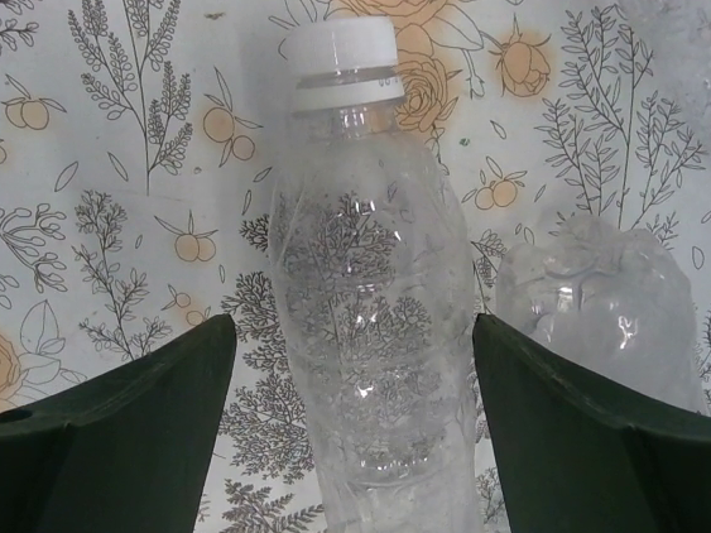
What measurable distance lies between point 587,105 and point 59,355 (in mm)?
225

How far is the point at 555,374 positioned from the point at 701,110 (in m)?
0.14

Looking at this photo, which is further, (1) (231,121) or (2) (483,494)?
(2) (483,494)

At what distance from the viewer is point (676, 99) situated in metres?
0.18

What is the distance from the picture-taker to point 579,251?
166mm

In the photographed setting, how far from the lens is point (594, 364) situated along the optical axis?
0.15m

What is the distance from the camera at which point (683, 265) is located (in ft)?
0.68

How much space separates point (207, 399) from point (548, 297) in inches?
4.30

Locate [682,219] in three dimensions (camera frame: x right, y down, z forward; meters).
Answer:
(0.132, -0.019, 0.197)

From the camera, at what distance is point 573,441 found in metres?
0.08

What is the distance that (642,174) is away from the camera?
18.8 centimetres

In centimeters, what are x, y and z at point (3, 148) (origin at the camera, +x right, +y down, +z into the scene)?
(-11.9, -4.0, 16.6)

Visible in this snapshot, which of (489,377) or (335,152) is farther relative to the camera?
(335,152)

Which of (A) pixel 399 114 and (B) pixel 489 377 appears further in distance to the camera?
(A) pixel 399 114

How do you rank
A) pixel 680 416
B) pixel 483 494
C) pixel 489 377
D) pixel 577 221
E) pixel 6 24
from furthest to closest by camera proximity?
pixel 483 494, pixel 577 221, pixel 6 24, pixel 489 377, pixel 680 416

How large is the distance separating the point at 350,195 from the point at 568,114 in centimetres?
8.6

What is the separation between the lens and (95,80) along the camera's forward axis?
160mm

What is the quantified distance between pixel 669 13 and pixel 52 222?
227mm

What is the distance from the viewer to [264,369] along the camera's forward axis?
21.1cm

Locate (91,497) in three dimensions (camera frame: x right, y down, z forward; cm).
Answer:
(-3.8, 3.3, 7.2)

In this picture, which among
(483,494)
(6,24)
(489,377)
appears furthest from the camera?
(483,494)

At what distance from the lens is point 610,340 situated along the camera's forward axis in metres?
0.15

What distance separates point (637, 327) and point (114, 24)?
0.608 ft
